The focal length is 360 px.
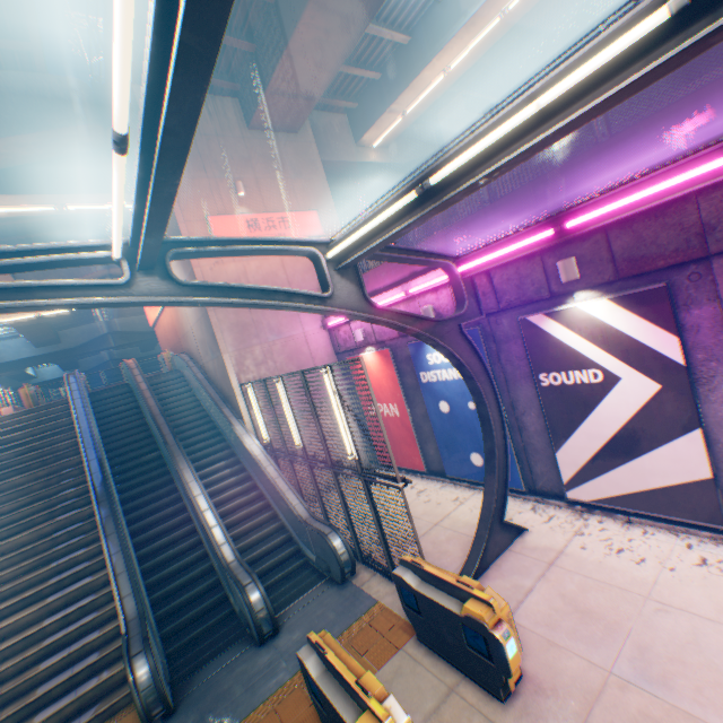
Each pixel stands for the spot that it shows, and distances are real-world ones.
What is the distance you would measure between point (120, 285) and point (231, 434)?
8.90 metres

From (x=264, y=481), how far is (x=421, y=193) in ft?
30.4

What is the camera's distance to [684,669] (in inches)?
180

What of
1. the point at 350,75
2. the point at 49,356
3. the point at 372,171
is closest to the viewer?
the point at 350,75

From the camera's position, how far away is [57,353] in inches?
1526

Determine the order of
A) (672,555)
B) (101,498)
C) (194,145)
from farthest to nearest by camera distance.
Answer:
(194,145) → (101,498) → (672,555)

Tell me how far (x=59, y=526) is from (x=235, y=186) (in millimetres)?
11508

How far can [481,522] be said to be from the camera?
7.52 metres

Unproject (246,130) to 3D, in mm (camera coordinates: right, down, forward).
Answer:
(-4322, -8707, 13625)

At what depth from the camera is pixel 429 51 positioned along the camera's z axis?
12.9m

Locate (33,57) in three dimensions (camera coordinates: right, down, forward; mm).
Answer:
(-9433, -8751, 10391)

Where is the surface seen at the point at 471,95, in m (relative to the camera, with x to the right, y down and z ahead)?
(10.30, -24.88, 33.81)

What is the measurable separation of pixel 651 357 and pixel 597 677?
4.90 meters

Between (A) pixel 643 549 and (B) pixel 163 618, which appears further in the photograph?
(B) pixel 163 618

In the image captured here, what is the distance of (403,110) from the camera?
1544cm

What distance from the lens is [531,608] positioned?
6090mm

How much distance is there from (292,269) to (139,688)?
12090mm

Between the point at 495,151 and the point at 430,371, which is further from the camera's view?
the point at 430,371

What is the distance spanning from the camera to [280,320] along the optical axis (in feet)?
44.4

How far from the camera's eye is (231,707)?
5.96 meters

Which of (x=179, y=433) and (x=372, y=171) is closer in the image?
(x=179, y=433)

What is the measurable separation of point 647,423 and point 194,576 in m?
10.4

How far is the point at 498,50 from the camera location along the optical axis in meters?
16.0
